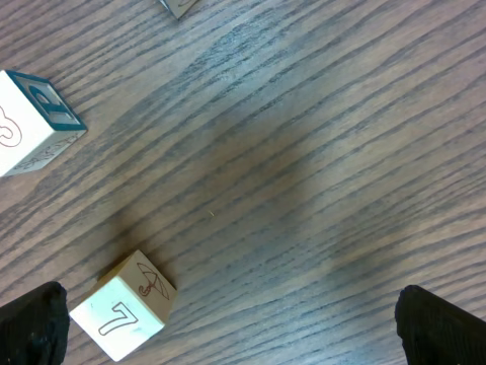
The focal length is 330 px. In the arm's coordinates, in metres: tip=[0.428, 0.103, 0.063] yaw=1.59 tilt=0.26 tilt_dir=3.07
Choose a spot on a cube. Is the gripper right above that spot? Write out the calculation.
Cube: pixel (16, 122)
Where the gripper would land: (237, 229)
Error right in the image ≈ -0.084 m
Error up in the image ≈ 0.051 m
Image right, in the arm's axes = (cos(yaw), sin(yaw)) = (cos(1.59), sin(1.59)) = (-0.019, 1.000)
Image up, in the arm's axes = (-sin(yaw), cos(yaw)) = (-1.000, -0.019)
Move = error right * image right + error up * image up = -0.084 * (-0.019, 1.000) + 0.051 * (-1.000, -0.019) = (-0.049, -0.085) m
Target = tip + move = (0.428, 0.103) + (-0.049, -0.085) = (0.379, 0.018) m
Length of the move = sqrt((-0.049)^2 + (-0.085)^2) = 0.098 m
Lined up (within 0.02 m)? 0.098 >= 0.02, so no
